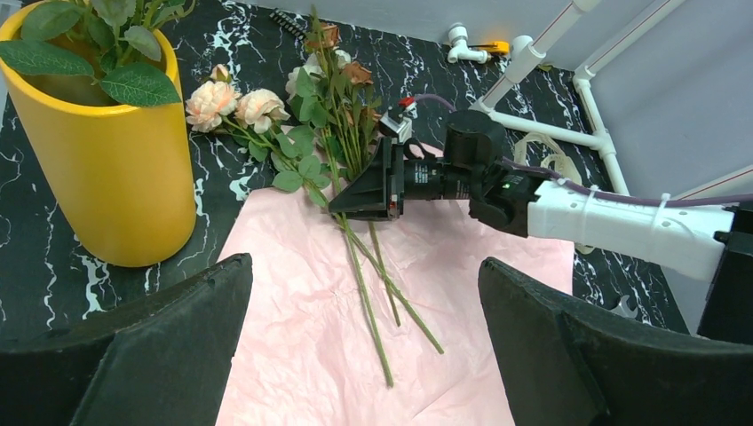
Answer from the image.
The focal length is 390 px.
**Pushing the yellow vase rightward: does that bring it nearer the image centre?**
Yes.

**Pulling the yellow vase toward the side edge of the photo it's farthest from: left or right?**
Right.

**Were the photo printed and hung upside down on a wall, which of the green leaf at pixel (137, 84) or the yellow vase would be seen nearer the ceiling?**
The yellow vase.

